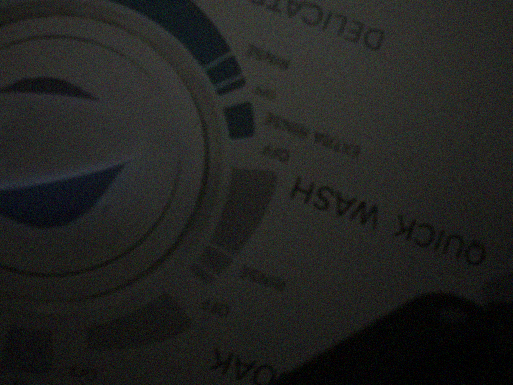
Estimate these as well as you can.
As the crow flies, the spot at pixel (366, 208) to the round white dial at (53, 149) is 7 cm.
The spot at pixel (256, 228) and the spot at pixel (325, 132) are 3 cm apart.
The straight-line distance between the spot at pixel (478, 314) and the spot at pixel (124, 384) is 9 cm.
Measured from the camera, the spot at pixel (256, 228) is 18 cm away.
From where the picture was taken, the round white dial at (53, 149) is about 15 cm away.
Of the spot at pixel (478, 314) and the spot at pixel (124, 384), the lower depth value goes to the spot at pixel (478, 314).
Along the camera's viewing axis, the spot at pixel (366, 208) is 18 cm out.
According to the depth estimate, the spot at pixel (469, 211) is 18 cm from the camera.
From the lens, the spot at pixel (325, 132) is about 18 cm away.
